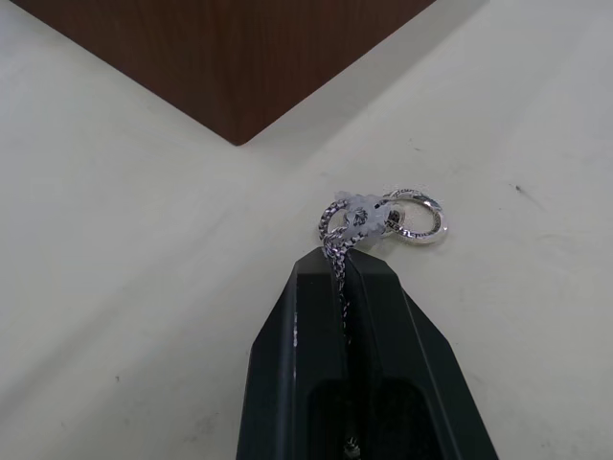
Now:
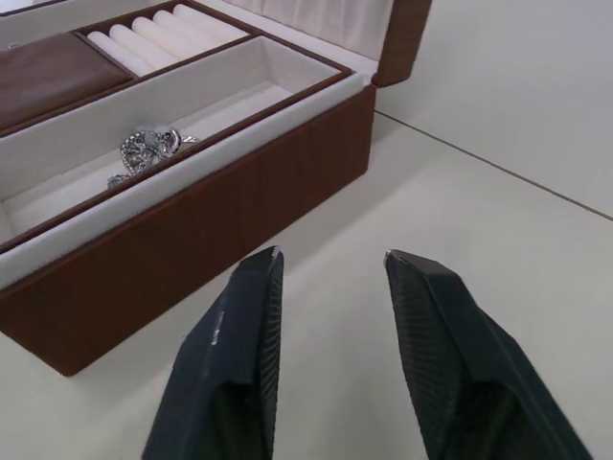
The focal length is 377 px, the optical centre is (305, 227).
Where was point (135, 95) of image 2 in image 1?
out of view
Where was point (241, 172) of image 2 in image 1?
out of view
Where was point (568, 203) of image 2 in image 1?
out of view
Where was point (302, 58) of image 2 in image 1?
out of view
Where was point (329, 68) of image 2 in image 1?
out of view
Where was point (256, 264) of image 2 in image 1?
on the gripper
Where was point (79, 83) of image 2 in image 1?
out of view
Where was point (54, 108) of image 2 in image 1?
out of view
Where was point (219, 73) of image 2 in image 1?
out of view
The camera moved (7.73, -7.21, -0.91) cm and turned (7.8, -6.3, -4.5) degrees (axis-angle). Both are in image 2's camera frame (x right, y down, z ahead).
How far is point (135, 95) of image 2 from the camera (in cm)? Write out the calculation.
Match in image 1: out of view, so can't triangulate
Estimated depth ≈ 18.0 cm
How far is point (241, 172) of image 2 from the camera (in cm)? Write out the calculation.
Match in image 1: out of view, so can't triangulate
Estimated depth ≈ 15.2 cm
